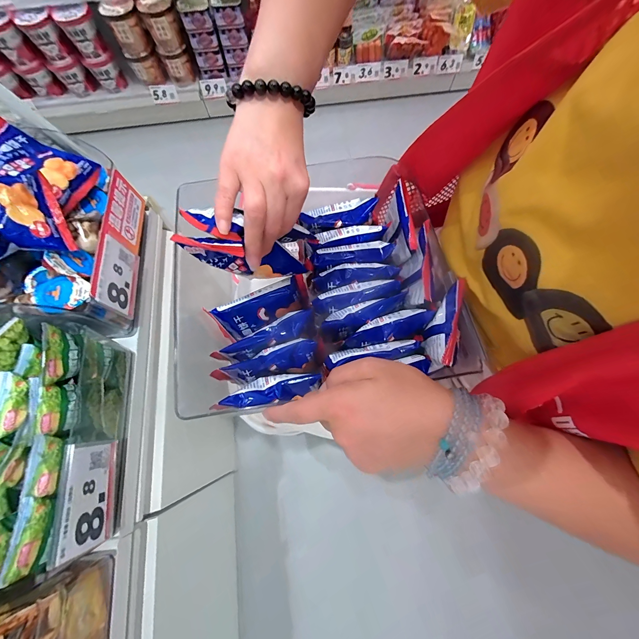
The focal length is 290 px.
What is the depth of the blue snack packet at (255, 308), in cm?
33.1
